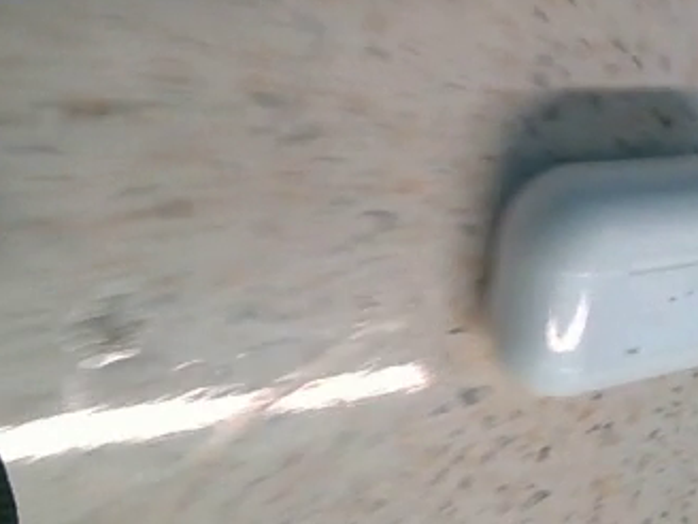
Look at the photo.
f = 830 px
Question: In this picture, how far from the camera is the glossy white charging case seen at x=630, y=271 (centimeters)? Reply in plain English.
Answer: In camera coordinates, the glossy white charging case seen at x=630, y=271 has a depth of 14.2 centimeters.

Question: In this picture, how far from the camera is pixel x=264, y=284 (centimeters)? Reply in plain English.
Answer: In camera coordinates, pixel x=264, y=284 has a depth of 13.7 centimeters.

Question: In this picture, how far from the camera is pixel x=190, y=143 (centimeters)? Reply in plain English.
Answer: In camera coordinates, pixel x=190, y=143 has a depth of 12.2 centimeters.

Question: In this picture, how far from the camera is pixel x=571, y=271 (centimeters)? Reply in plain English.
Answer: In camera coordinates, pixel x=571, y=271 has a depth of 13.8 centimeters.

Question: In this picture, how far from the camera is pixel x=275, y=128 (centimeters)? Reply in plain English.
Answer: In camera coordinates, pixel x=275, y=128 has a depth of 12.7 centimeters.

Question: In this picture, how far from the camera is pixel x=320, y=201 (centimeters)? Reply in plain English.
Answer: In camera coordinates, pixel x=320, y=201 has a depth of 13.5 centimeters.

